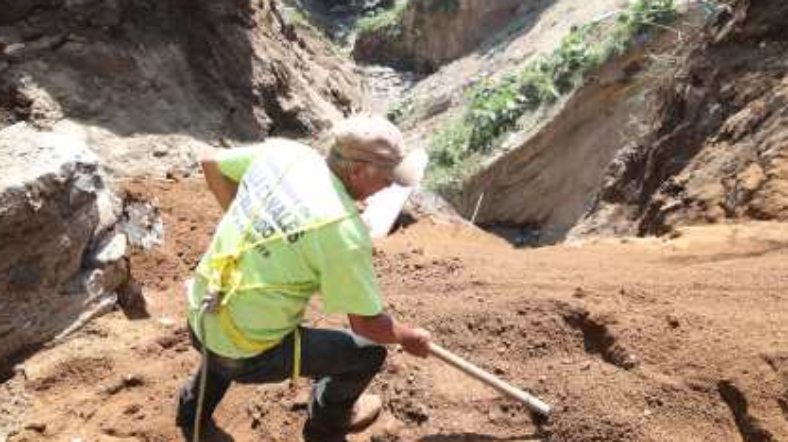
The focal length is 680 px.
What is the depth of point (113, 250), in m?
3.523
